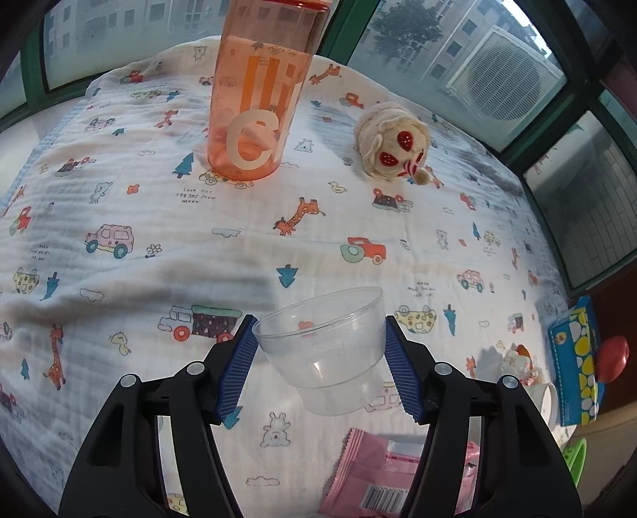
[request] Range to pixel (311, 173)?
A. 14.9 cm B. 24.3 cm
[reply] B.
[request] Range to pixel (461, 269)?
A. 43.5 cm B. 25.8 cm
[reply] B.
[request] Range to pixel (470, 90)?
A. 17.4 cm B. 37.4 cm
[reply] B.
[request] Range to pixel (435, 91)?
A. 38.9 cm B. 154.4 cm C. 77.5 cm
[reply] A.
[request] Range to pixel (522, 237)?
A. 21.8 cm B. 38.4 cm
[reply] B.
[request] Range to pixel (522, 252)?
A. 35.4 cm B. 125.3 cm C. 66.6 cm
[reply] A.
